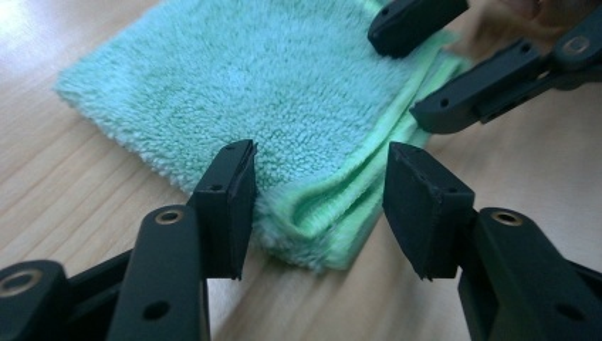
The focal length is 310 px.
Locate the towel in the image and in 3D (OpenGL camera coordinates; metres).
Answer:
[234,78], at (-0.025, 0.035, -0.117)

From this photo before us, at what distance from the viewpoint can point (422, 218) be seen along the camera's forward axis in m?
0.073

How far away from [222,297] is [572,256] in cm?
12.9

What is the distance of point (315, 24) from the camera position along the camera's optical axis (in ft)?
0.460

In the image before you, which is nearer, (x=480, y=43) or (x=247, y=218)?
(x=247, y=218)

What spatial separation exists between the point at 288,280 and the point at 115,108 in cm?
8.6

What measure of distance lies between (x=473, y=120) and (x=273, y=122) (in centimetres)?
7.3

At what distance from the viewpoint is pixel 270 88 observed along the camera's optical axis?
117mm

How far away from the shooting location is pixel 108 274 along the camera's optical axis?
6.2 cm

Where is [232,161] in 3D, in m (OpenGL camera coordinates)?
(-0.019, 0.003, -0.083)

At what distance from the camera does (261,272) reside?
106 mm

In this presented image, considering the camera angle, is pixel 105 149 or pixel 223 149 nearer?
pixel 223 149

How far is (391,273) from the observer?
108mm

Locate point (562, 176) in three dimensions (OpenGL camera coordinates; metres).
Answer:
(0.112, -0.003, -0.131)

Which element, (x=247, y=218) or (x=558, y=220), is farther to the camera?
(x=558, y=220)

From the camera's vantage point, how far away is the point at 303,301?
0.103 metres

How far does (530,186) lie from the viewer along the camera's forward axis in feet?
0.419

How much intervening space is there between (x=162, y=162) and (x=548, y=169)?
15.5cm
